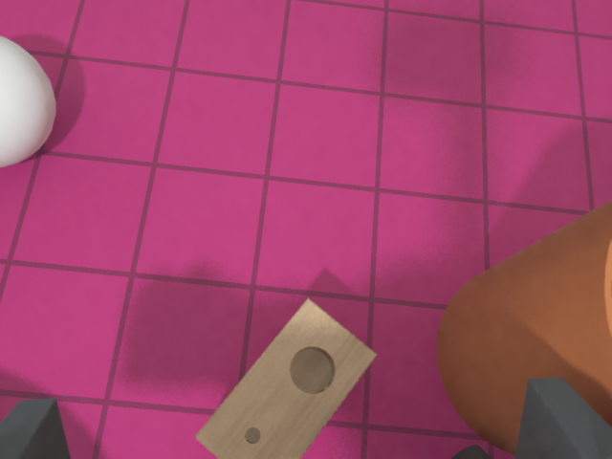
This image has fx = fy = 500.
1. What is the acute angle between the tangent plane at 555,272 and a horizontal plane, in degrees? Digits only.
90
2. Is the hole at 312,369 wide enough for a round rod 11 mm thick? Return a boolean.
True
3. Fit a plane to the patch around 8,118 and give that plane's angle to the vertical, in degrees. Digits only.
27
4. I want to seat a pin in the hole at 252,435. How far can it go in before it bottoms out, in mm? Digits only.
4
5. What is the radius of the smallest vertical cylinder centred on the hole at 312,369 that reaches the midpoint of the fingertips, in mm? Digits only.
18
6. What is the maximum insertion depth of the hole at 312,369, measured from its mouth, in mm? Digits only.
11
